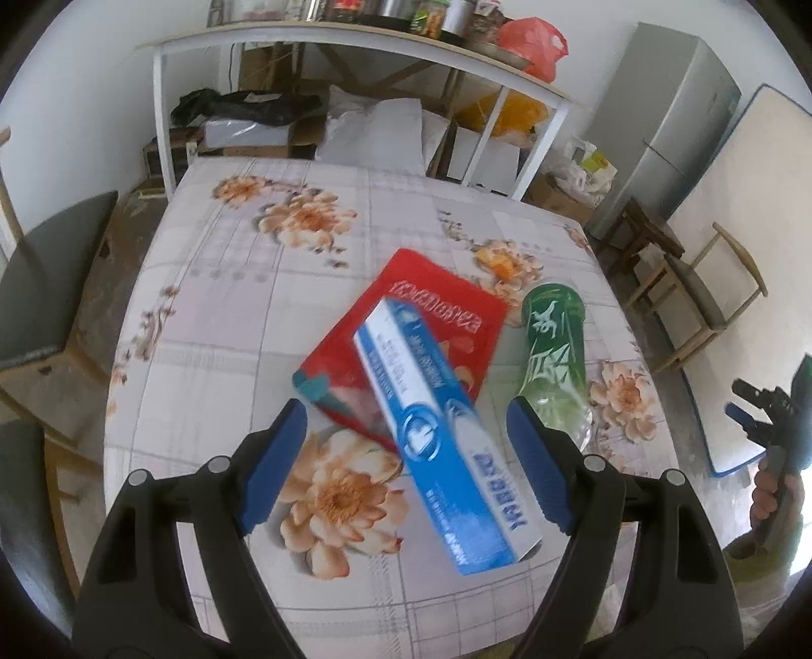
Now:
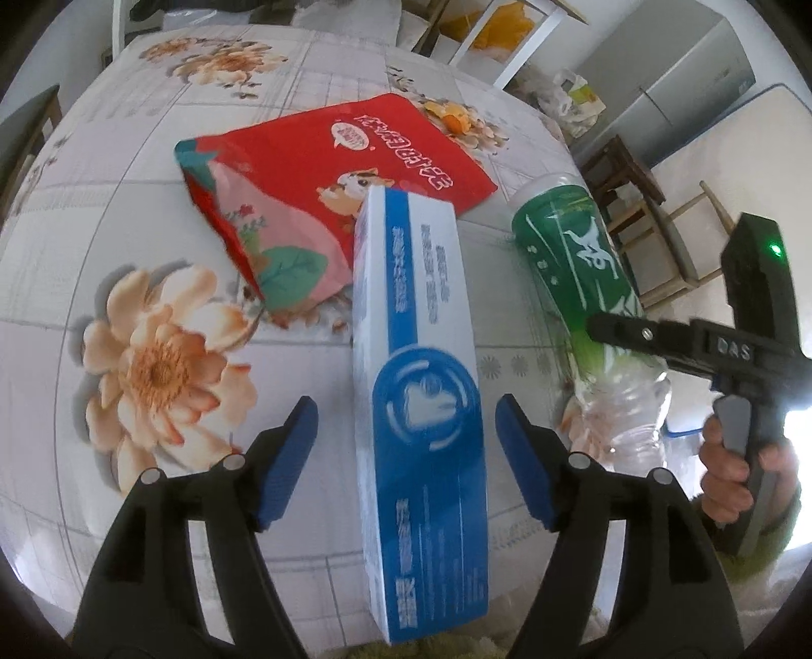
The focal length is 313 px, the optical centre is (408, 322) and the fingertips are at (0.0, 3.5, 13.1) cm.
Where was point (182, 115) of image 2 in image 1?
[290, 286]
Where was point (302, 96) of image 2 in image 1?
[383, 263]
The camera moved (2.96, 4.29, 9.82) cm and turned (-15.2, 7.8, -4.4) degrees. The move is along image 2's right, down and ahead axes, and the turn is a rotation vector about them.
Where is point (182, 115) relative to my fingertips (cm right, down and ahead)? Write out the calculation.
Same point in image 1: (290, 286)
Lens distortion: too large to triangulate
Estimated depth ~ 15.3 cm
Right of the camera ~ -17.5 cm
Down from the camera ~ -16.2 cm
From the fingertips = (right, down, depth) - fingertips = (-17.5, -16.2, 15.3) - (0.0, 3.5, 13.1) = (-17.5, -19.7, 2.2) cm
Would closing now pinch that exact spot? no
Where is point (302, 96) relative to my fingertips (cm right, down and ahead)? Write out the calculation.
Same point in image 1: (383, 263)
Lens distortion: too large to triangulate
Estimated depth ~ 20.8 cm
Right of the camera ~ -9.3 cm
Down from the camera ~ -19.8 cm
From the fingertips = (right, down, depth) - fingertips = (-9.3, -19.8, 20.8) - (0.0, 3.5, 13.1) = (-9.3, -23.3, 7.7) cm
Would closing now pinch that exact spot? no
